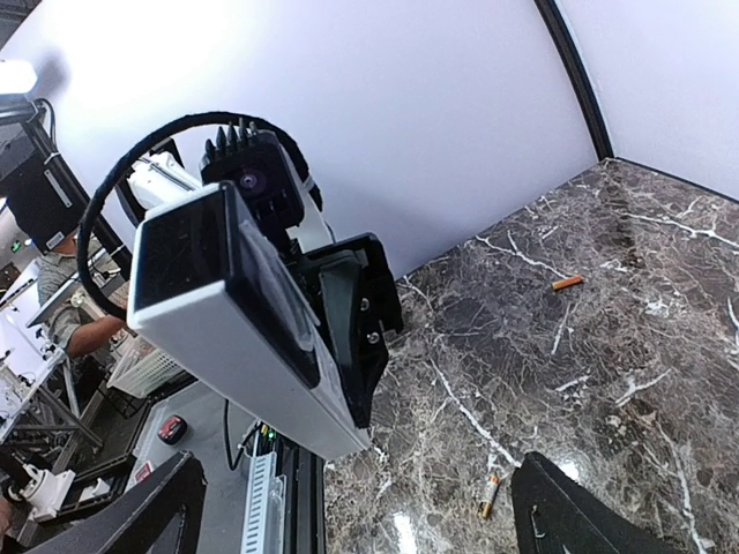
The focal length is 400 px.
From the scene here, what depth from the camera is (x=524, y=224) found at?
68.1 centimetres

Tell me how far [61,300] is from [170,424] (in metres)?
0.510

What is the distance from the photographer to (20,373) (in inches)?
95.26

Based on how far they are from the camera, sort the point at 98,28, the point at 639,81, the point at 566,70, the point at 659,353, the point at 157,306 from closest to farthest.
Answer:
the point at 157,306 < the point at 659,353 < the point at 639,81 < the point at 98,28 < the point at 566,70

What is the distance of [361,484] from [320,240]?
32.9 cm

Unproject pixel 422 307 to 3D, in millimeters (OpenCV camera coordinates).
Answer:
(106, 49, 652)

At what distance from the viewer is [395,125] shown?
2.274 feet

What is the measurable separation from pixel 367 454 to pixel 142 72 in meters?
0.751

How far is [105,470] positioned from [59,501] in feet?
0.652

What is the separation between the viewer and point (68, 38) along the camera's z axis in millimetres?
543

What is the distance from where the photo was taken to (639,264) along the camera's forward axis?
0.439m

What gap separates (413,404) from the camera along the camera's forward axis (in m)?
0.485

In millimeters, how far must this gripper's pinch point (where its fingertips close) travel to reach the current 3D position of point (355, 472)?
394

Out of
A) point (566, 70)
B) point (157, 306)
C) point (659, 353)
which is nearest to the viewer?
point (157, 306)

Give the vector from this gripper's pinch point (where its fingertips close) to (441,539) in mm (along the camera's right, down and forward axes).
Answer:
(79, 196, 221)

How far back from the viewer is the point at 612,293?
1.427 feet

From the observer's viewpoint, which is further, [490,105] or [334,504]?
[490,105]

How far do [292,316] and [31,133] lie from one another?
0.891 meters

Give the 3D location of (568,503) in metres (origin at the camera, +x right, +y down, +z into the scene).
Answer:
(0.044, 0.047, 0.065)

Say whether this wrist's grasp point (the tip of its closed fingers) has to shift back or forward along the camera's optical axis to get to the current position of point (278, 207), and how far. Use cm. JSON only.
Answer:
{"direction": "forward", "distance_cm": 8.5}

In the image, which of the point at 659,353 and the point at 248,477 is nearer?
the point at 659,353

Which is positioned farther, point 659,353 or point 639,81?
point 639,81

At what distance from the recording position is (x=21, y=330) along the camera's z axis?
2.975 metres

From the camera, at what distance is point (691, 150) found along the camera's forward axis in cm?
47.1

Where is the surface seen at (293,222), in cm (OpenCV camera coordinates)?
(-3.1, -2.7, 18.9)

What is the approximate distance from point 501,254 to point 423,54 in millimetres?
389

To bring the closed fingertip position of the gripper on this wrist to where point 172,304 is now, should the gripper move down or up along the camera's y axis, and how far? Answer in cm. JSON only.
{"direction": "up", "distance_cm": 4.7}
